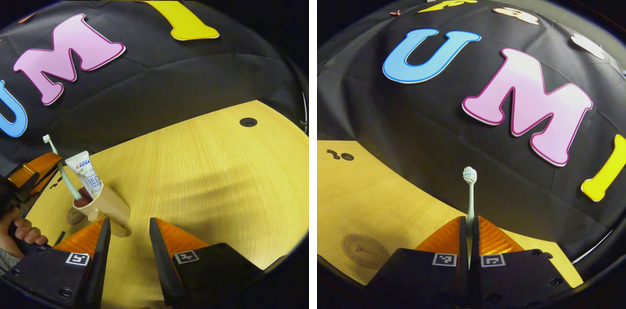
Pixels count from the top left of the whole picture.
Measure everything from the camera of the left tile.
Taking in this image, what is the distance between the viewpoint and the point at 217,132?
1.078 feet

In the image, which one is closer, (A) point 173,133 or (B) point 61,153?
(A) point 173,133

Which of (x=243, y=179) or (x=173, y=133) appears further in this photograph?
(x=173, y=133)

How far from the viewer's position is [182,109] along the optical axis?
435 millimetres

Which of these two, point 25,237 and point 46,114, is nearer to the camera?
point 25,237

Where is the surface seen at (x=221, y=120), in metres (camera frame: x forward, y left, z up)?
(0.360, -0.199, 0.109)

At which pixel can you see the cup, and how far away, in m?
[104,207], 0.191 m

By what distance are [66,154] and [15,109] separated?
37.6 cm

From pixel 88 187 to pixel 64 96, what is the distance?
376 mm

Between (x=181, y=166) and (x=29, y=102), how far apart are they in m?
0.588

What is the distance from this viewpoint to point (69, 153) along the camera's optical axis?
0.586 meters

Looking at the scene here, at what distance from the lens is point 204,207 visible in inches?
7.63

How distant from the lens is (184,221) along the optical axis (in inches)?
7.35

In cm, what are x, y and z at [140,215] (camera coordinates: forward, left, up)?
(23.1, 2.1, -12.6)

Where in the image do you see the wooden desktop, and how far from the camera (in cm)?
[216,171], 23.8 cm

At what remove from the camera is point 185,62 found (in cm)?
30.7

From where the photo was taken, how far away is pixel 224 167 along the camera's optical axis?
237mm

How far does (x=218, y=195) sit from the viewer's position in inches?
7.84

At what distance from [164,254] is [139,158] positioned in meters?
0.335
